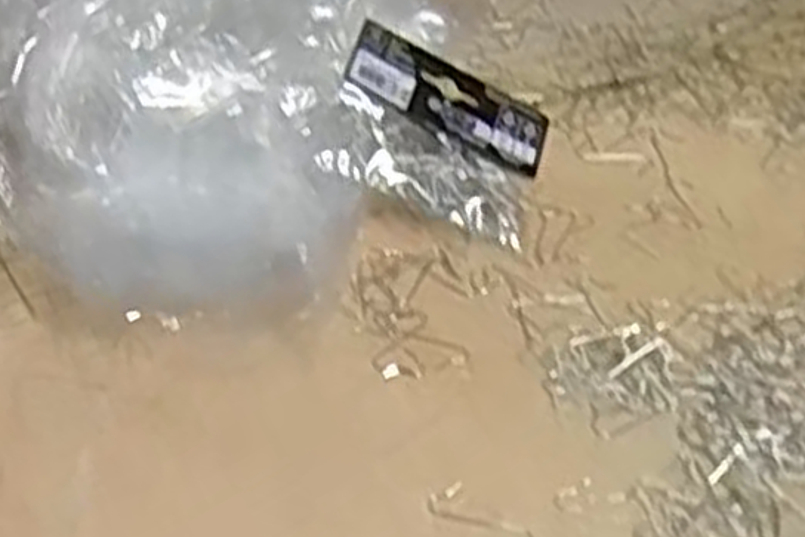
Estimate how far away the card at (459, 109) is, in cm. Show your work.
Endpoints: (352, 49), (542, 153)
Physical span ~ 9.9 cm
Apparent span = sqrt((542 - 352)**2 + (153 - 49)**2) = 217 px
Focal length ~ 1160 px
Depth = focal length * physical span / apparent span = 1160 * 9.9 / 217 = 52.9 cm
